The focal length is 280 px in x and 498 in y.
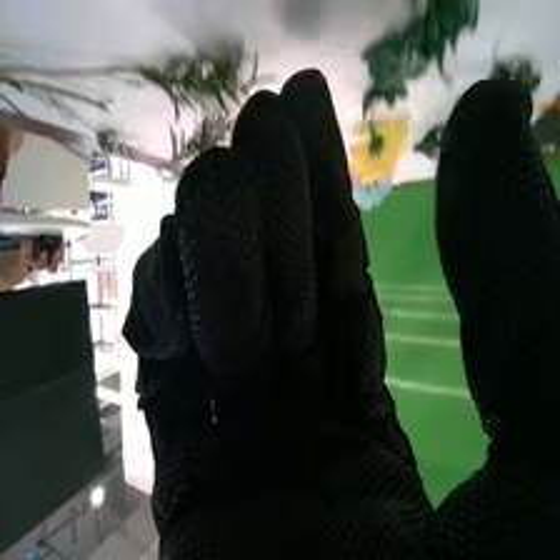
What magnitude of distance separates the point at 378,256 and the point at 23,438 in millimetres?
1292

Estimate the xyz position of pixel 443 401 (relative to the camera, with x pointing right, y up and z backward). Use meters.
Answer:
(0.705, -0.304, -1.228)

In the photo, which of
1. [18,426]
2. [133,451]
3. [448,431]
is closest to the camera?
[18,426]

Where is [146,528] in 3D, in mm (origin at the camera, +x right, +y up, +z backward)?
(-1600, -1656, -3286)

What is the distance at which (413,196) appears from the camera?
1248 millimetres

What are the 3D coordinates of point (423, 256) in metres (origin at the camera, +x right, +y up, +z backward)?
(0.623, 0.054, -1.242)

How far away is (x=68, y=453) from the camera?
0.80 m

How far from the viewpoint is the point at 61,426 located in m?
0.79

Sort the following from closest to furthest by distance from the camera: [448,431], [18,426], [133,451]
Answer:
1. [18,426]
2. [448,431]
3. [133,451]

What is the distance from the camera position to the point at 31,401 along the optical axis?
724mm

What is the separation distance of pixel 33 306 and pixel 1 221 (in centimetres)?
20.2

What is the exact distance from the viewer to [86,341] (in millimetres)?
873

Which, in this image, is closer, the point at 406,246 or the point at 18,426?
the point at 18,426

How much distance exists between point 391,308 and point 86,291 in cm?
120.0

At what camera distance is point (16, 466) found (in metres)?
0.69

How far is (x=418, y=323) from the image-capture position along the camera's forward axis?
4.131 feet

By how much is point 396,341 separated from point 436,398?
21.4 cm

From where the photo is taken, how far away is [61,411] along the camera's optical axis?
0.79 m

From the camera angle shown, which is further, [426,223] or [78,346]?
[426,223]

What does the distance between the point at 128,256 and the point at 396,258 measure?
3.31 m

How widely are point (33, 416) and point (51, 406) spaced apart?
1.71 inches

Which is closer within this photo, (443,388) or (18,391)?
(18,391)

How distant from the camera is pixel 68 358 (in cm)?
81.9
